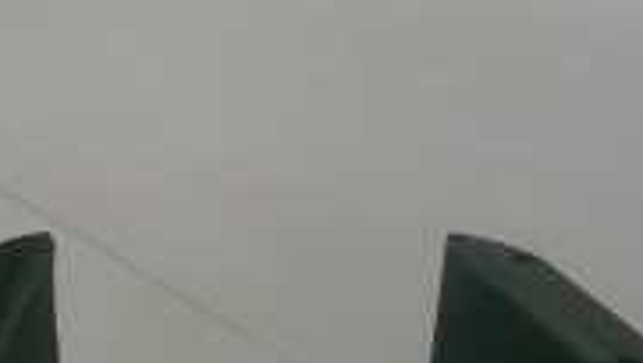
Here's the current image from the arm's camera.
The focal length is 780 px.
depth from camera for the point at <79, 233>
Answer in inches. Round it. 9 inches
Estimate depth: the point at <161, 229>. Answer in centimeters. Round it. 22 centimeters
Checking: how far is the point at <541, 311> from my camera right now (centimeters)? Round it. 8 centimeters
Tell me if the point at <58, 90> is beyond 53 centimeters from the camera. No
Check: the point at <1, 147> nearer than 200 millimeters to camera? No
